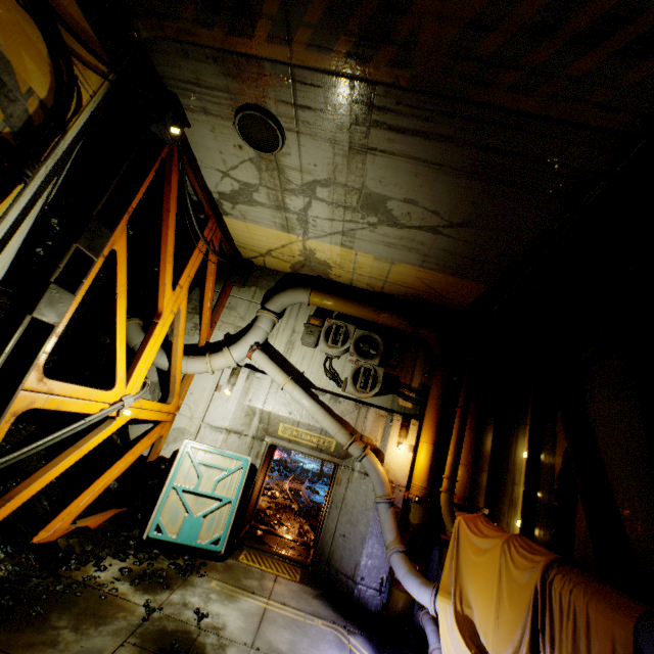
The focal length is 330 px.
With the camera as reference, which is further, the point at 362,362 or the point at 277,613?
the point at 362,362

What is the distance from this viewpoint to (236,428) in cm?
816

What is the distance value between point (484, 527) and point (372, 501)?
2545 millimetres

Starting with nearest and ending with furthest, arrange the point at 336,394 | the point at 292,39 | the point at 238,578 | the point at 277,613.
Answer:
the point at 292,39, the point at 277,613, the point at 238,578, the point at 336,394

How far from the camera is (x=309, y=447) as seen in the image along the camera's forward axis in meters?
8.48

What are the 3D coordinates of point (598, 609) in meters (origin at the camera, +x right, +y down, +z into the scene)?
(2.69, 2.81, 3.25)

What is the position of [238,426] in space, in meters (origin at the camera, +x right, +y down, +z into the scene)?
(-2.22, 2.50, 8.20)

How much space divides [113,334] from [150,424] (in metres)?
3.85

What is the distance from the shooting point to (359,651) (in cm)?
533

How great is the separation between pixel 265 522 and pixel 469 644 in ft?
21.2

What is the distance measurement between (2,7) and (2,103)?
78cm

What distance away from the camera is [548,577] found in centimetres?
396

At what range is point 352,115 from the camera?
454cm

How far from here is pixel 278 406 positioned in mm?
8320

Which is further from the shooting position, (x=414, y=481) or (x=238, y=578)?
(x=414, y=481)

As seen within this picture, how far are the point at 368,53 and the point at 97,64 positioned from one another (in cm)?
324

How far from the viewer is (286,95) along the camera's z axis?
455 centimetres

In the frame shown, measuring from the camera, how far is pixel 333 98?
4387mm

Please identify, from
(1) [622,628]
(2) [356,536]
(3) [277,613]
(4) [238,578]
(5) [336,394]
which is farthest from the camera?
(5) [336,394]

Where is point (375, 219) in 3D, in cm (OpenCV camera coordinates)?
(95, -211, 640)

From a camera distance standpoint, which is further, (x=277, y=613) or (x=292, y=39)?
(x=277, y=613)

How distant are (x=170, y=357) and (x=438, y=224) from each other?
22.4 ft

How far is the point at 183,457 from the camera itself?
7.26 m
